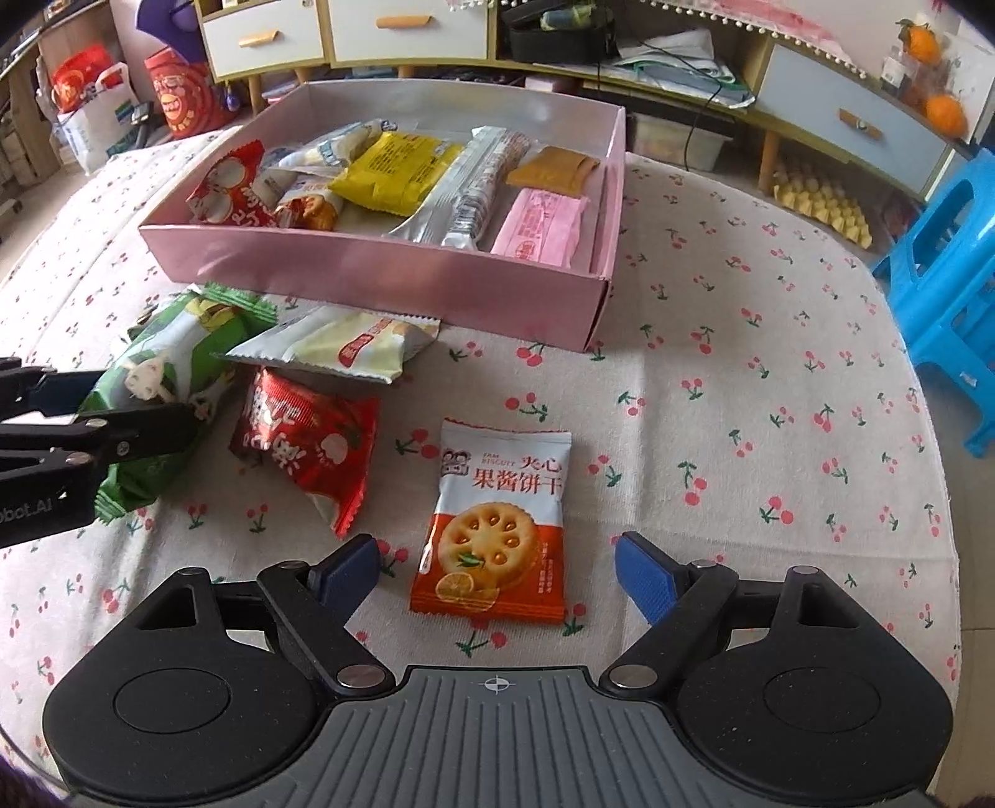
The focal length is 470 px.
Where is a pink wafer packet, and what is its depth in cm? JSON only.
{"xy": [540, 231], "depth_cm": 20.1}
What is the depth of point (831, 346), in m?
0.21
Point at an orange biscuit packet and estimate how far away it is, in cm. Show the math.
Pixel: (492, 557)
Edges: (433, 516), (562, 526)
Apparent span = √((562 − 433)² + (526 − 516)²) = 129 px
Actual span ≈ 4.4 cm
Depth = focal length × actual span / apparent span = 470 × 4.4 / 129 = 16.0 cm
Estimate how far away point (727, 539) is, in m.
0.16
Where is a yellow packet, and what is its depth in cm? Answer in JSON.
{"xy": [402, 166], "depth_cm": 22.9}
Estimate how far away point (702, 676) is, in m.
0.05
